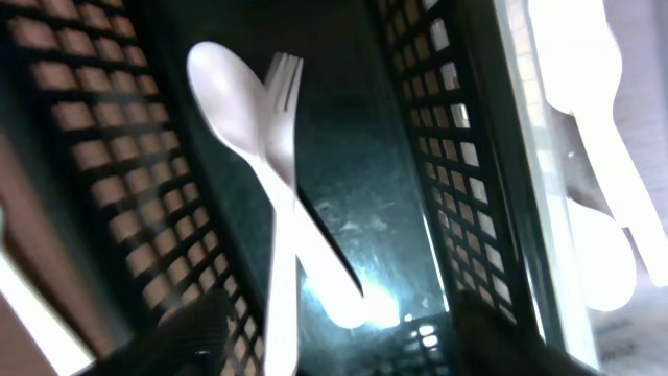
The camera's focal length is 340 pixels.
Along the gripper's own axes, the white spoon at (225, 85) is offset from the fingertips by 0.050 m left, 0.046 m up and 0.091 m forward.
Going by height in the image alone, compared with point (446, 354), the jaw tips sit higher.
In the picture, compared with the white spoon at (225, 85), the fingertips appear lower.
